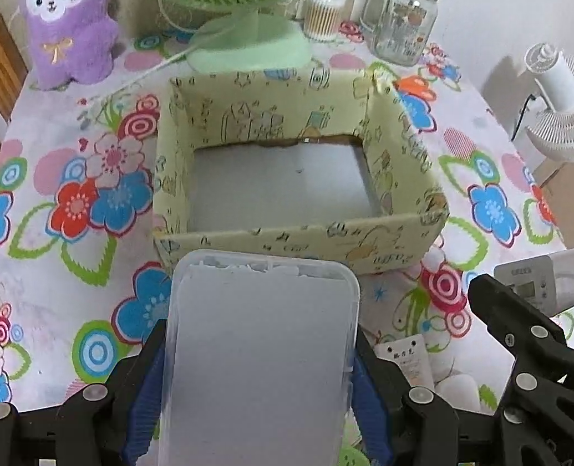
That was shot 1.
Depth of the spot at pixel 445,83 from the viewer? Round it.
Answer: 46 centimeters
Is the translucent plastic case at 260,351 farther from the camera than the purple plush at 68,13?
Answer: No
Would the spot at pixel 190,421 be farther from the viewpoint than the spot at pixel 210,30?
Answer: No
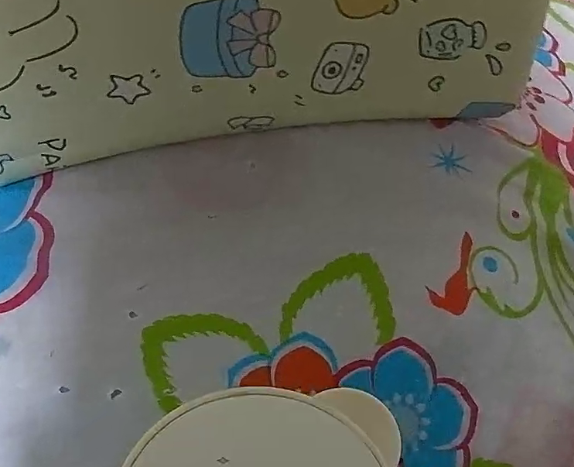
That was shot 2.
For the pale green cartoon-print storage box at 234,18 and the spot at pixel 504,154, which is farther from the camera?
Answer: The spot at pixel 504,154
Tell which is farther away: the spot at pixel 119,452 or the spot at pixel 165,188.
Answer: The spot at pixel 165,188
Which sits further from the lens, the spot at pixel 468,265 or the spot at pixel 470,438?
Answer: The spot at pixel 468,265
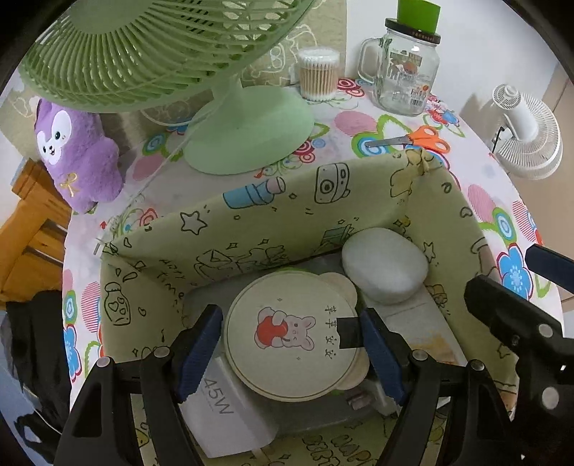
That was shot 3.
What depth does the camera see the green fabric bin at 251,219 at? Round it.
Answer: 10 centimeters
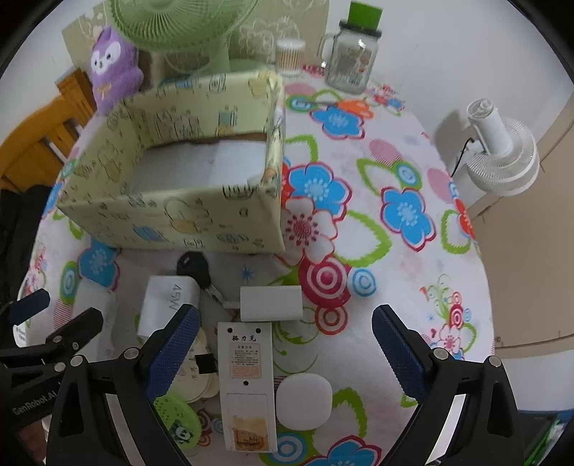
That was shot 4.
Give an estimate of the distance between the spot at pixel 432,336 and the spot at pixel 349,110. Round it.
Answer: 34 centimeters
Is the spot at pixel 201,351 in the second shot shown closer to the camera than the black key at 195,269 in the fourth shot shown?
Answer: Yes
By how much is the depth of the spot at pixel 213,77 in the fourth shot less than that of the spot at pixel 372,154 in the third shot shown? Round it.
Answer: 5 centimeters
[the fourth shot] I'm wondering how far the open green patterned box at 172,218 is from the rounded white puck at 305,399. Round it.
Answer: 17 centimeters
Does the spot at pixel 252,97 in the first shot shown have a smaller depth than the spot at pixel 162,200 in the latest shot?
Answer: No
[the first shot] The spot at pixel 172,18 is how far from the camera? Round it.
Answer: 44 centimeters
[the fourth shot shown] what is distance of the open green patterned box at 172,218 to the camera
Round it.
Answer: 13 centimeters
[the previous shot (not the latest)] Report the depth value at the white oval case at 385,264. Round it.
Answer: 12 centimeters
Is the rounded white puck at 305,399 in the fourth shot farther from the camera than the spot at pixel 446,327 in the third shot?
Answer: Yes
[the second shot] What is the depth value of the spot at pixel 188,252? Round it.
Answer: 15 centimeters
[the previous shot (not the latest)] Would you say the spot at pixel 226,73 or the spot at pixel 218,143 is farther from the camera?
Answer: The spot at pixel 218,143
